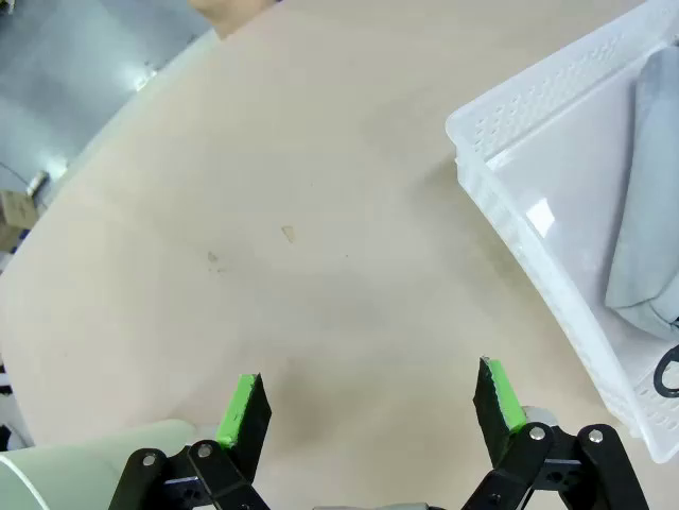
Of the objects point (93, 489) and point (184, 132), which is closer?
point (93, 489)

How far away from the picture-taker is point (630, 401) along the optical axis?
142 mm

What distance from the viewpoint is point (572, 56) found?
172mm

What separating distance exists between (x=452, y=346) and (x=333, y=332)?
7.7 centimetres

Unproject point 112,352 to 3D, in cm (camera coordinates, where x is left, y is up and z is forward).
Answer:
(19.0, -7.6, 27.7)

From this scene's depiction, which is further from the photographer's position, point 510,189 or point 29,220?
point 29,220

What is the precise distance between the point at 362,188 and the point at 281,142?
7.1cm

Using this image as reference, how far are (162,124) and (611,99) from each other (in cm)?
37.2

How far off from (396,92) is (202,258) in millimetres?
187

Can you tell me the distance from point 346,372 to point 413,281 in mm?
73

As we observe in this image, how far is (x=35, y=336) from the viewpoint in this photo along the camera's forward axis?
0.299 meters

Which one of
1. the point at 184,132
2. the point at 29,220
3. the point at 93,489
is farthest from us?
the point at 29,220

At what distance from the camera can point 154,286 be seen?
0.905ft

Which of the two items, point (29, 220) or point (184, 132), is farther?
point (29, 220)

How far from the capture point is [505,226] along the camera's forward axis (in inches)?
7.63

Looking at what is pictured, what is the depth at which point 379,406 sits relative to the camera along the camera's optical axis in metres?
0.234

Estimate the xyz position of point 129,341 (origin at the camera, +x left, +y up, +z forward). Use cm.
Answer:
(17.0, -6.5, 27.4)

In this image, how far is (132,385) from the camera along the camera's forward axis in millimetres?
269

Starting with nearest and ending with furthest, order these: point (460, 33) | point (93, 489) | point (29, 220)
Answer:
point (93, 489), point (460, 33), point (29, 220)

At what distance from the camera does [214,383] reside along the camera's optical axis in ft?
0.842

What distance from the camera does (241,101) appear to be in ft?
0.932

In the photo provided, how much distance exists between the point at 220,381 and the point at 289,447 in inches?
2.65

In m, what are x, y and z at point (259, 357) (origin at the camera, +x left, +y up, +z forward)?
(0.055, -0.066, 0.253)
